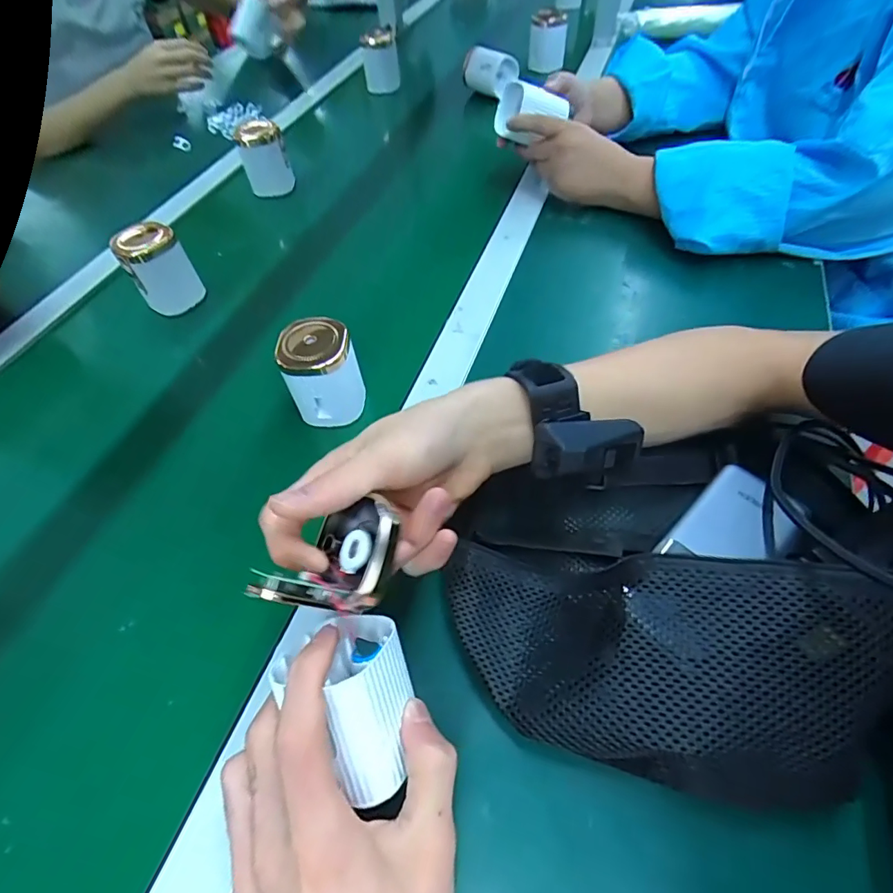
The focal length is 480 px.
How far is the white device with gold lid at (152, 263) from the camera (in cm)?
50.5
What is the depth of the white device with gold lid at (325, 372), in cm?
39.4
